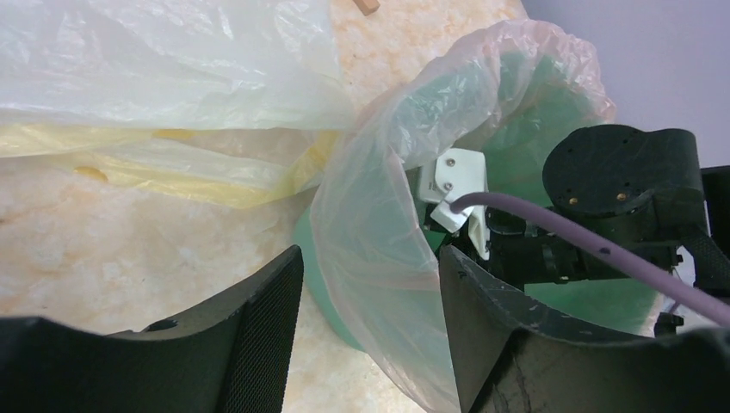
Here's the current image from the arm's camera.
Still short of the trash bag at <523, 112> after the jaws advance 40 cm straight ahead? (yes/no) No
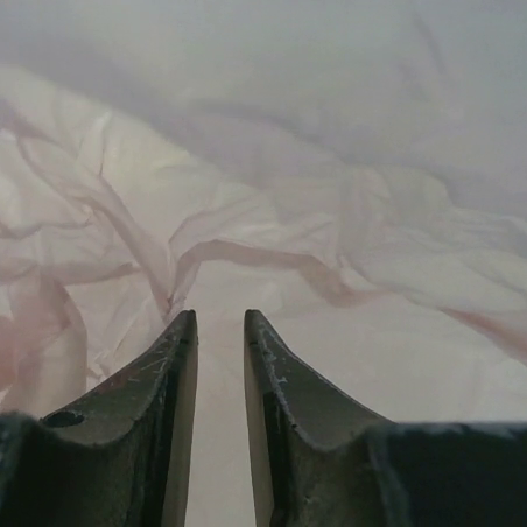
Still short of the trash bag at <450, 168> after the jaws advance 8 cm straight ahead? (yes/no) Yes
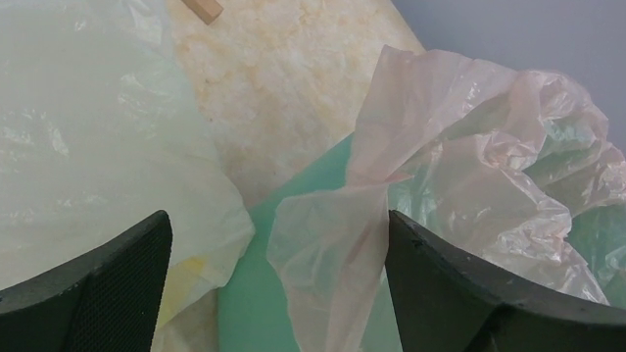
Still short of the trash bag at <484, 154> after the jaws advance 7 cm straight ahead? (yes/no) No
